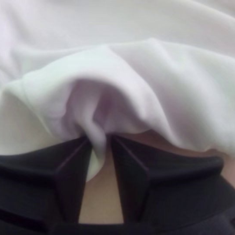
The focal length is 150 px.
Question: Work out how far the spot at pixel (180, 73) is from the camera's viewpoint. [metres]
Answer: Close to 0.085 metres.

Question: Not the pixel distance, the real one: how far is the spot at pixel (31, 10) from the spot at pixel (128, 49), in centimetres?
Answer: It comes to 12.7 centimetres.

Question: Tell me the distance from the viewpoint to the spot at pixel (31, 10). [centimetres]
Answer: Roughly 11.3 centimetres from the viewpoint.

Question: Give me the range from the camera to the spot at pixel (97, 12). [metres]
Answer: It's roughly 0.108 metres from the lens.

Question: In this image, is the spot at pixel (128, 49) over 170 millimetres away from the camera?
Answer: Nope.

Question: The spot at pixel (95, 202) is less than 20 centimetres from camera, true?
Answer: Yep.

